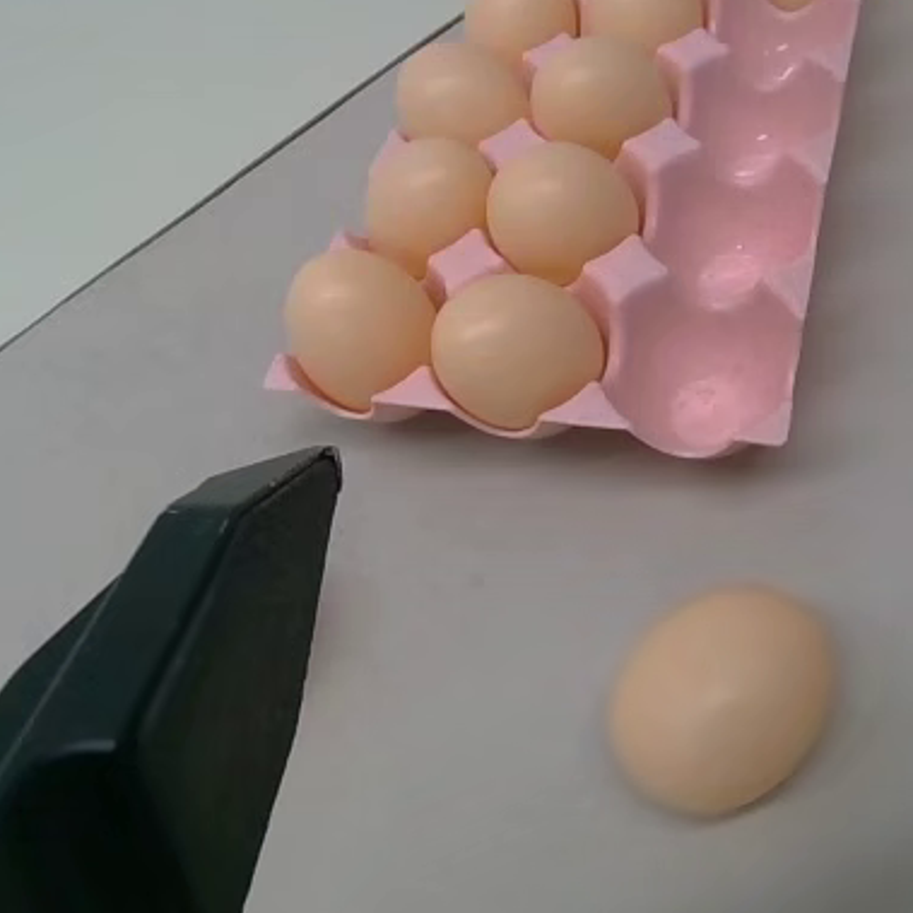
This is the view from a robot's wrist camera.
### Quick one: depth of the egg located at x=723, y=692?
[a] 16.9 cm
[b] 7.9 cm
[a] 16.9 cm

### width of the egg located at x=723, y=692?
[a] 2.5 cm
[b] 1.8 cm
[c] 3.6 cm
[c] 3.6 cm

